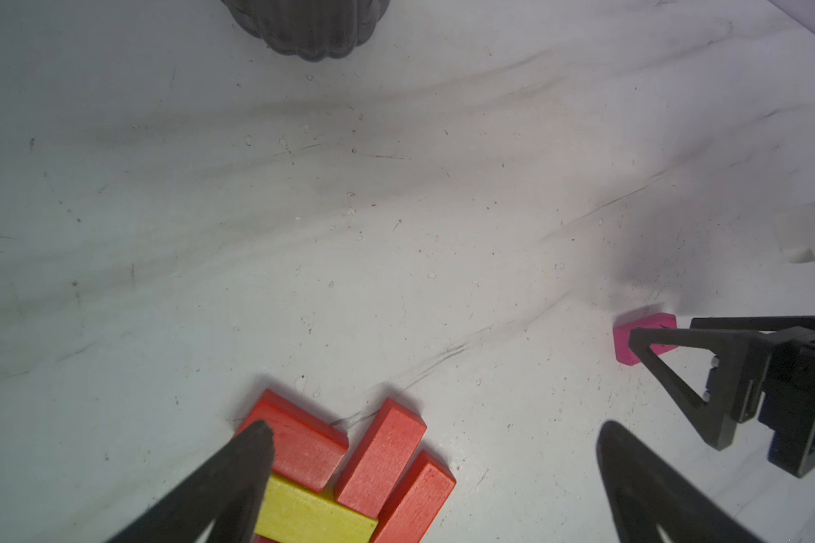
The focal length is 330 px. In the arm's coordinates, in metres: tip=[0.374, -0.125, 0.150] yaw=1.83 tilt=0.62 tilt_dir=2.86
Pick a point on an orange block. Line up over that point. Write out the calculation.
Orange block: pixel (383, 453)
Where the gripper would land: (372, 345)
Gap right in the image ≈ 0.006 m
Gap up in the image ≈ -0.060 m
Image right, in the arm's axes = (cos(yaw), sin(yaw)) = (cos(1.83), sin(1.83)) = (-0.256, 0.967)
Image up, in the arm's axes = (-sin(yaw), cos(yaw)) = (-0.967, -0.256)
Move = gap right × image right + gap up × image up = 0.006 × (-0.256, 0.967) + (-0.060) × (-0.967, -0.256) = (0.056, 0.021) m
Goal = tip + move = (0.374, -0.125) + (0.056, 0.021) = (0.430, -0.104) m
Length of the move = √(0.056² + 0.021²) = 0.060 m
Lined up already (within 0.02 m)? 0.060 ≥ 0.02, so no
